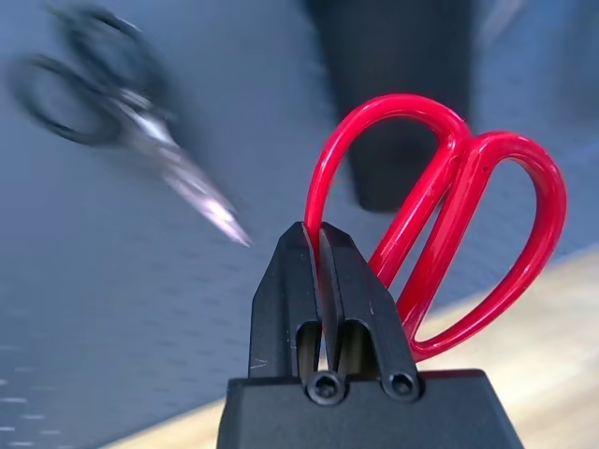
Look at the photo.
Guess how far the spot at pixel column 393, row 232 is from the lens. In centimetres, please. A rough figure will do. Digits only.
12
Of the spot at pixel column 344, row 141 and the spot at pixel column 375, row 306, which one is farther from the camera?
spot at pixel column 344, row 141
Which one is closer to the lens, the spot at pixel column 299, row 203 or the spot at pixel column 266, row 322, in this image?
spot at pixel column 266, row 322
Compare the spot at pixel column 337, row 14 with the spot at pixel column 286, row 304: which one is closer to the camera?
spot at pixel column 286, row 304
